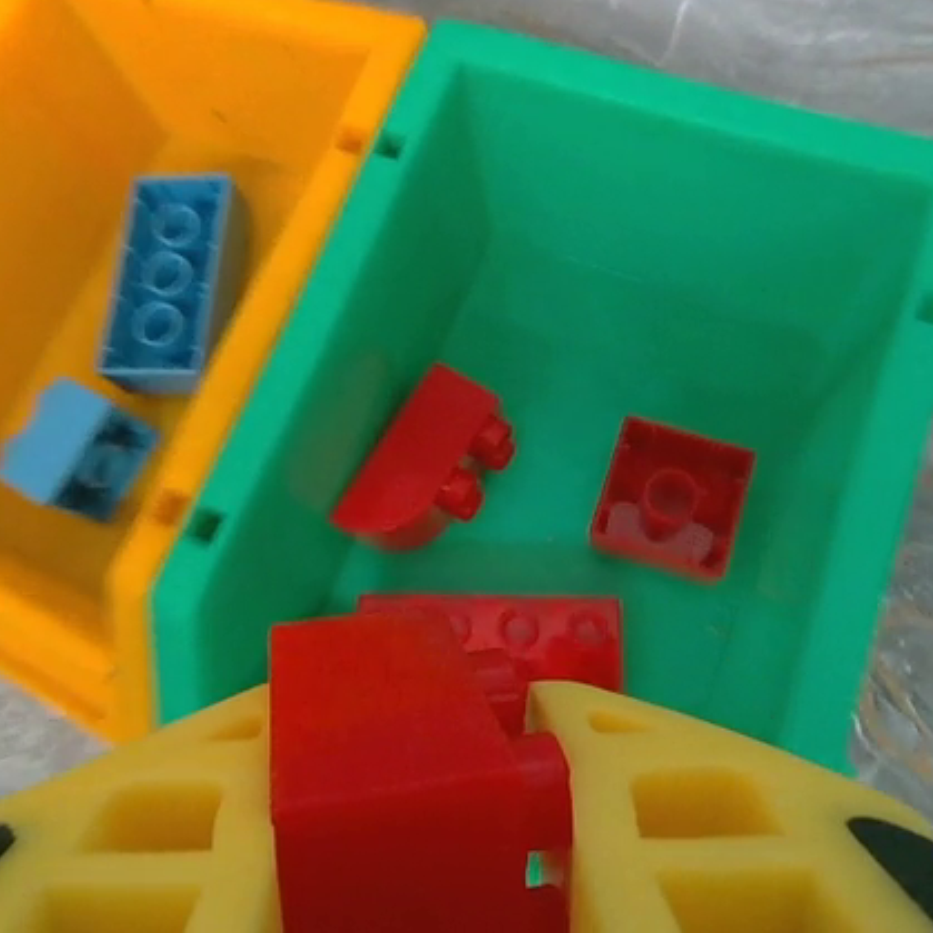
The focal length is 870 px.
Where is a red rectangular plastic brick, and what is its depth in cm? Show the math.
Location: (381, 744)
Edge pixels: (272, 773), (566, 773)
Apparent size = 566 − 272 = 294 px
Real size ≈ 2.3 cm
Distance from the camera = focal length × real size ÷ apparent size = 870 × 2.3 ÷ 294 = 6.8 cm
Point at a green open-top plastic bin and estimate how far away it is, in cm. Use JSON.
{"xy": [682, 85], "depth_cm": 18.0}
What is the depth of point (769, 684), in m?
0.156
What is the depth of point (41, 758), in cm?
24.0
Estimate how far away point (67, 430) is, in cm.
23.1
